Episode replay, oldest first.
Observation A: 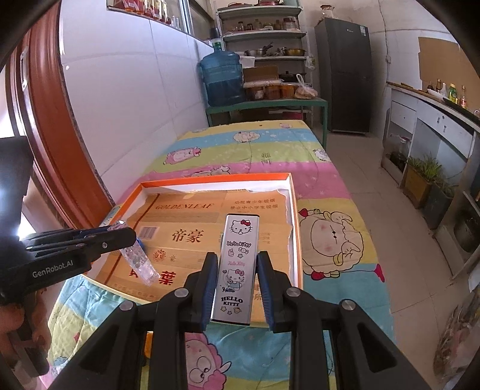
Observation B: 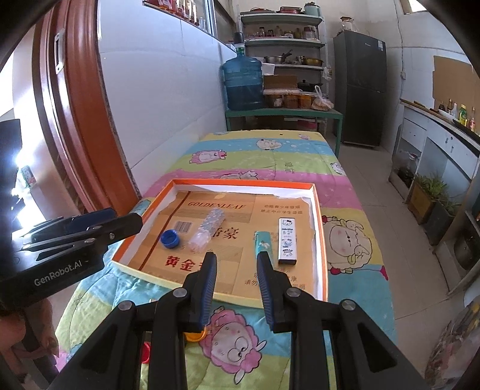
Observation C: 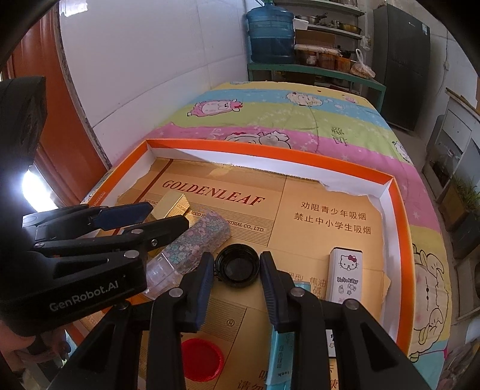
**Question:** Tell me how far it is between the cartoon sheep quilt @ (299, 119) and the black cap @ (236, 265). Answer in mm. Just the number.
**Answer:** 270

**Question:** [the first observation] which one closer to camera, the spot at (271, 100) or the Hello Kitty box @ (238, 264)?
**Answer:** Hello Kitty box @ (238, 264)

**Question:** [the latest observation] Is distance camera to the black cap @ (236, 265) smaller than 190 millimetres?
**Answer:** Yes.

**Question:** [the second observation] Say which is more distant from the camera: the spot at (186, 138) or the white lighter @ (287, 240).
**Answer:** spot at (186, 138)

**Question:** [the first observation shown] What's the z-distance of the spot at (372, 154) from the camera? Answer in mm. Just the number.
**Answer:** 1410

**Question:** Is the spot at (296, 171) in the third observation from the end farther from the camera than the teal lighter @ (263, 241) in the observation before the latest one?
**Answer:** Yes.

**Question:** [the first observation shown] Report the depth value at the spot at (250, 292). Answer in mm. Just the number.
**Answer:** 106

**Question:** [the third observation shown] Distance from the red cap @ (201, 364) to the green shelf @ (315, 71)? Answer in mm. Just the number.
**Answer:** 1152

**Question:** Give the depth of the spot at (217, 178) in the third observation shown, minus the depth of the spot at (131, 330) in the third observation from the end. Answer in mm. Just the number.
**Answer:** 142

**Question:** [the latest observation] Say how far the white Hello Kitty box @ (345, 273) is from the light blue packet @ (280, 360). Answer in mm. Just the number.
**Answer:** 71

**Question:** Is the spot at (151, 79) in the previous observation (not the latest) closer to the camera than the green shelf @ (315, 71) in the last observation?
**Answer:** Yes.

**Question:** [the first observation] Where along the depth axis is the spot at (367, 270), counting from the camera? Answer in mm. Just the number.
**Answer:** 175

